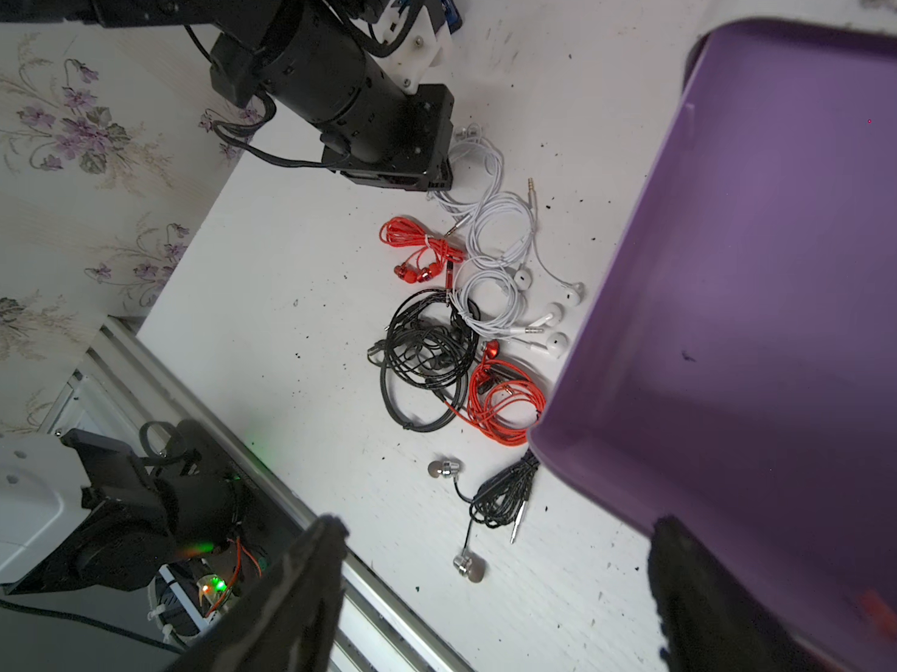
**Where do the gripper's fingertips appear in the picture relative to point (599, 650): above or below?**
Above

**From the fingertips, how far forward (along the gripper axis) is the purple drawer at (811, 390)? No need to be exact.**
2 inches

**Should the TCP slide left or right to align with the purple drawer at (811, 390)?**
Right

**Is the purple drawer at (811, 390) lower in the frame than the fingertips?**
No

